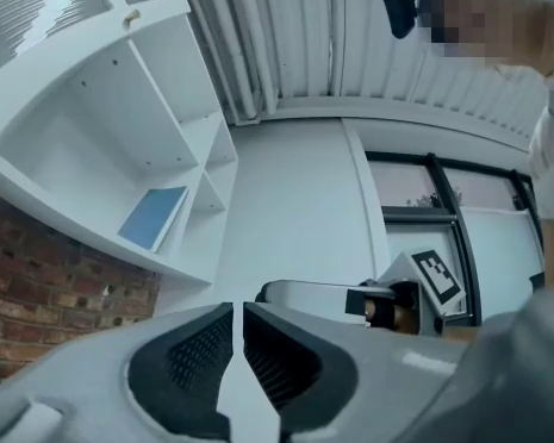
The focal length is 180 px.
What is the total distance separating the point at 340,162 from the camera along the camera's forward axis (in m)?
1.297

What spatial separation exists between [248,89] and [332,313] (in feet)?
4.673

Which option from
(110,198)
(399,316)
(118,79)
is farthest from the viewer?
(110,198)

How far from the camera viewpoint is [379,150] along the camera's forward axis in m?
1.745

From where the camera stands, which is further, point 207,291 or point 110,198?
point 207,291

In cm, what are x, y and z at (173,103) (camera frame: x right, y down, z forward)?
(-41.2, -49.5, 57.7)

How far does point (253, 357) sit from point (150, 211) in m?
0.456

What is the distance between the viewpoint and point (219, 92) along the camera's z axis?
1203 mm

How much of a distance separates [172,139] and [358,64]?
68.32 inches

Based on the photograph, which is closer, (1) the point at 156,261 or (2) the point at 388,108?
(1) the point at 156,261

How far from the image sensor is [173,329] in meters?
0.067

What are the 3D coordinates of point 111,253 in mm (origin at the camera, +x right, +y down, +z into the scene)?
(-455, 94, 371)

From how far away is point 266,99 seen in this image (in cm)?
117.0

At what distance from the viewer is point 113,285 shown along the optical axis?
0.457 m

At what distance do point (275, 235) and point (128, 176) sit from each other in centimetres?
79.5

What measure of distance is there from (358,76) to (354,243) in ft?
4.932

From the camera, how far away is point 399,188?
5.404 feet

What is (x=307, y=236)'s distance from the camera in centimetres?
104.1

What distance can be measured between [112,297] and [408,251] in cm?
78.5

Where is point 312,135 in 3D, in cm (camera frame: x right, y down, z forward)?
(32.1, -73.5, 145.9)

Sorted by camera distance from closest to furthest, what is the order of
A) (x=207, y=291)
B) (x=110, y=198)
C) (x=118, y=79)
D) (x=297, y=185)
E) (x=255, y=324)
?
(x=255, y=324)
(x=118, y=79)
(x=110, y=198)
(x=207, y=291)
(x=297, y=185)

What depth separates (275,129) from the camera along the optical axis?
1.526 m

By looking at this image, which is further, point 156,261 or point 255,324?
point 156,261
